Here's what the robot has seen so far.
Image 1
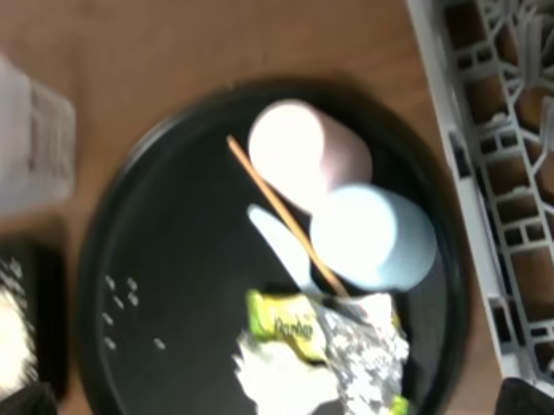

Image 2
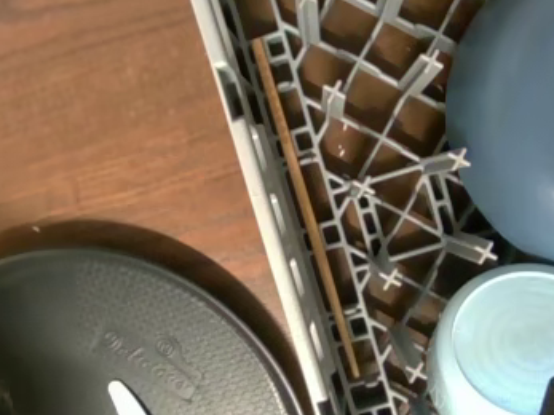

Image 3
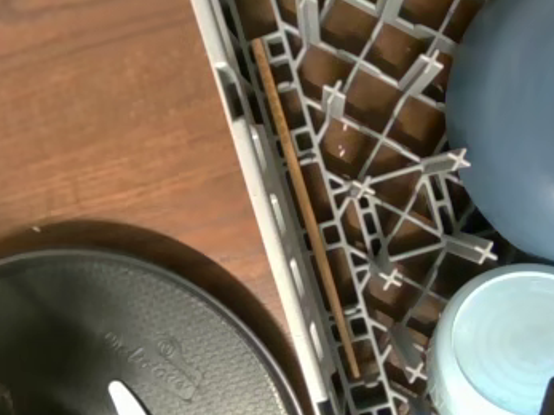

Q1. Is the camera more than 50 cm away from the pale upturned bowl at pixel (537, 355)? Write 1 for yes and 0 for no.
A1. 0

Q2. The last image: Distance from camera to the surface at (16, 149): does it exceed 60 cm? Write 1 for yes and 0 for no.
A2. 0

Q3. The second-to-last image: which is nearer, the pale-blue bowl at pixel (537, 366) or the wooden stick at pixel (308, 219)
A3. The pale-blue bowl is closer.

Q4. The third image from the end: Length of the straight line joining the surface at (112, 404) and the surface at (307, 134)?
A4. Estimated: 31.7 cm.

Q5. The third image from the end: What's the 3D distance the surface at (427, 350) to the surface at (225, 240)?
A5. ~19.3 cm

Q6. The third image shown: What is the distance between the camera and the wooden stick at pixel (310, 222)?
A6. About 35.4 cm.

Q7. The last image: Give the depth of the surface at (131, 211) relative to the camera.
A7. About 38.8 cm.

